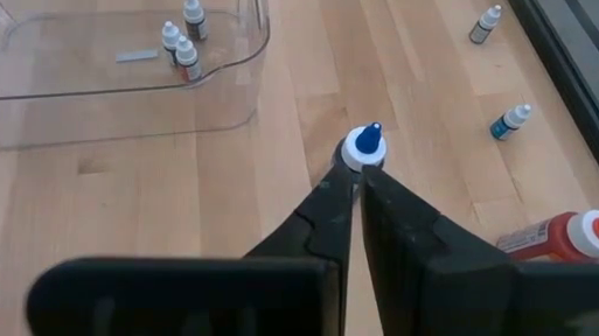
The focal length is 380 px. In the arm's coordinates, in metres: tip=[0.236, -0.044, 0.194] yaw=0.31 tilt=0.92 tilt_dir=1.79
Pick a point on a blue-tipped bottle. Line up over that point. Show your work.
Blue-tipped bottle: pixel (364, 145)
Going straight down, the gripper lands at: (305, 291)
Error right in the image ≈ 0.029 m
Error up in the image ≈ 0.074 m
Image right, in the arm's axes = (cos(yaw), sin(yaw)) = (cos(0.31), sin(0.31)) = (0.952, 0.305)
Image up, in the arm's axes = (-sin(yaw), cos(yaw)) = (-0.305, 0.952)
Move = error right * image right + error up * image up = 0.029 * (0.952, 0.305) + 0.074 * (-0.305, 0.952) = (0.005, 0.079) m
New position = tip + move = (0.236, -0.044) + (0.005, 0.079) = (0.241, 0.035) m
Length of the move = sqrt(0.005^2 + 0.079^2) = 0.079 m
Lined up before moving (within 0.02 m)? 0.079 >= 0.02, so no
